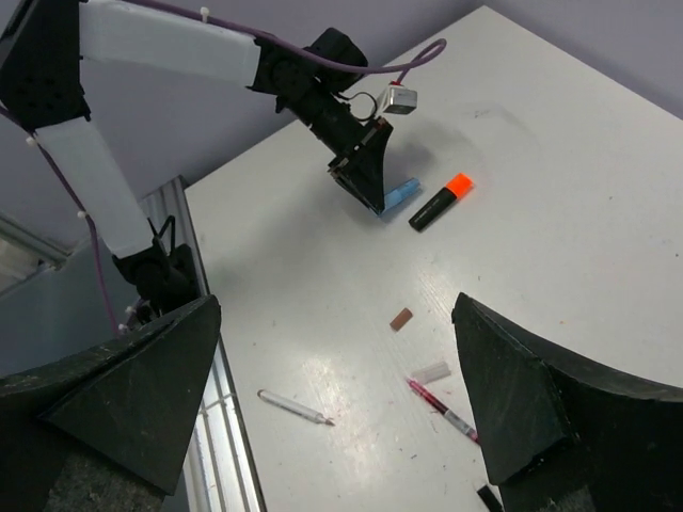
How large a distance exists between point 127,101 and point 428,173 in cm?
52.8

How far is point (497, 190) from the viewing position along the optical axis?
1.930 ft

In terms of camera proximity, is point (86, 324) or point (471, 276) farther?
point (86, 324)

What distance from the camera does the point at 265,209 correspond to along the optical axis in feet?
2.401

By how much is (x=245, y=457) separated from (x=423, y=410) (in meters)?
0.229

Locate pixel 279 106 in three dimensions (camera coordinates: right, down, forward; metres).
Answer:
(-0.095, -0.199, 0.565)

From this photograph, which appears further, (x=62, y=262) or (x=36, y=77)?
(x=62, y=262)

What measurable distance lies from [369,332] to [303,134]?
0.430m

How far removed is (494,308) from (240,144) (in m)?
0.611

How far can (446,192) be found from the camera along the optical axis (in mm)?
596

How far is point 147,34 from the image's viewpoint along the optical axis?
41.4 centimetres

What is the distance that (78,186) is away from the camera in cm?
47.3

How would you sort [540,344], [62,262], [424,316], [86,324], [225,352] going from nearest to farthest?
[540,344], [424,316], [225,352], [86,324], [62,262]

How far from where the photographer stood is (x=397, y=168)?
2.212 ft

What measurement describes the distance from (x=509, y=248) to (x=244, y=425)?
41.2 cm

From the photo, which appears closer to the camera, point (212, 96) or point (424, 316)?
point (424, 316)

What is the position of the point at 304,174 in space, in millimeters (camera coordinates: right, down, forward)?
(-79, -140, 742)

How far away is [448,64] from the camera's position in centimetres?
75.8

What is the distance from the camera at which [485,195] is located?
0.590m

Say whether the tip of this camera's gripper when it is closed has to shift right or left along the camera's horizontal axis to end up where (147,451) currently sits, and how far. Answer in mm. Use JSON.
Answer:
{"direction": "left", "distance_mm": 42}

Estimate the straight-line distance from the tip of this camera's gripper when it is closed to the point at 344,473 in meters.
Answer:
0.395

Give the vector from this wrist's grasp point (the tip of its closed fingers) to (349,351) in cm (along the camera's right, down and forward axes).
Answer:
(0.5, 10.8, 39.3)

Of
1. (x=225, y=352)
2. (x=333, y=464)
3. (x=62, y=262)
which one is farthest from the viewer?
(x=62, y=262)

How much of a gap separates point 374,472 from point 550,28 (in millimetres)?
728

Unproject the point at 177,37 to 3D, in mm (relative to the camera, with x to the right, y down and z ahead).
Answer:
(-177, -223, 429)

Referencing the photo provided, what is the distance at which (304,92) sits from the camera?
0.528 metres

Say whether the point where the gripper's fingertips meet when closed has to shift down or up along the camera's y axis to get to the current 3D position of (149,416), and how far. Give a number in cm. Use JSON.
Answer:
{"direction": "down", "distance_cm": 2.0}
